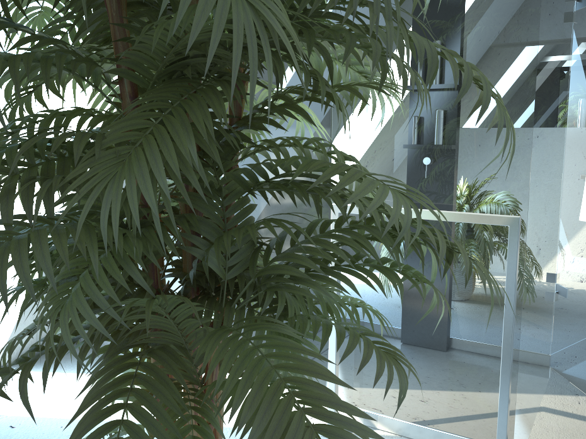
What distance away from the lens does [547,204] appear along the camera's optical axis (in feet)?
8.72

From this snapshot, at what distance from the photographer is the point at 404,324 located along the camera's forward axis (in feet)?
6.65

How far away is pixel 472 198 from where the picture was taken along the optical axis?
1851 millimetres

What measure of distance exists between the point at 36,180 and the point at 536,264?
99.3 inches

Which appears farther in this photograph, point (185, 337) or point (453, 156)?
point (453, 156)

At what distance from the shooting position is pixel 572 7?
2.51 m

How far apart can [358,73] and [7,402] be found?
6.73ft

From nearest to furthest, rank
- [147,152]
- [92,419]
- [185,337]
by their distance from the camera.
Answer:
[147,152] < [92,419] < [185,337]

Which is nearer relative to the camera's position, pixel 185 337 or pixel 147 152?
pixel 147 152

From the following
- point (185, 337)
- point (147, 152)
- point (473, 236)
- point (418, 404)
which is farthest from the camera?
point (418, 404)

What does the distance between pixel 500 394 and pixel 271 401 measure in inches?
53.4

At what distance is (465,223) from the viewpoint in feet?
6.14

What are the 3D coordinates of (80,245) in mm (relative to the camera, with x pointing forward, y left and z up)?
(623, 236, -29)

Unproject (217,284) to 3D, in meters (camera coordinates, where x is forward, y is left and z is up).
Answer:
(0.93, 0.13, -0.11)

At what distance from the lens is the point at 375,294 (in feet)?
6.80

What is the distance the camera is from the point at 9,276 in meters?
2.50

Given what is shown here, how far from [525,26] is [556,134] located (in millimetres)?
1052

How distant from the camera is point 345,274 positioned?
2126 mm

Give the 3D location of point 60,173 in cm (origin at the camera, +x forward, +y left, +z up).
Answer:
(70, 29, 6)

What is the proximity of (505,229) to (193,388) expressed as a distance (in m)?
1.26

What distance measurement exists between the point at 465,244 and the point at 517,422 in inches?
32.6

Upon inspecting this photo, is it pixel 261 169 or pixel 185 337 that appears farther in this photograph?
pixel 185 337

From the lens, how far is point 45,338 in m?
0.83
